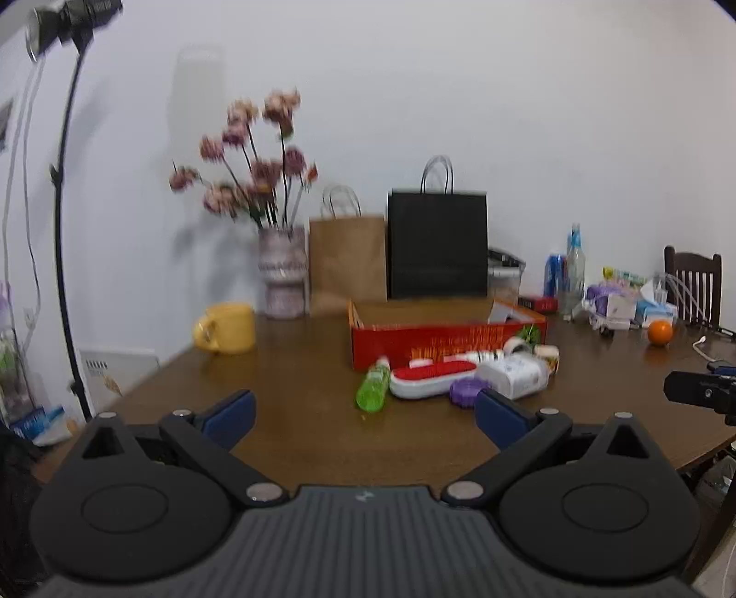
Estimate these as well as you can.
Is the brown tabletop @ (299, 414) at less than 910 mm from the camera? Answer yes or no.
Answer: yes
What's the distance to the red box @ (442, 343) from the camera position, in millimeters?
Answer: The camera is 519 mm from the red box @ (442, 343).
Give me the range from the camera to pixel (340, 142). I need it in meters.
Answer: Approximately 0.904 m.
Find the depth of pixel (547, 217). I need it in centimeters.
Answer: Estimated at 94.5 cm.
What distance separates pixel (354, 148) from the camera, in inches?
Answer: It's 35.7 in away.
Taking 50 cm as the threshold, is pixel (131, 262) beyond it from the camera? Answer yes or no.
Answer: yes
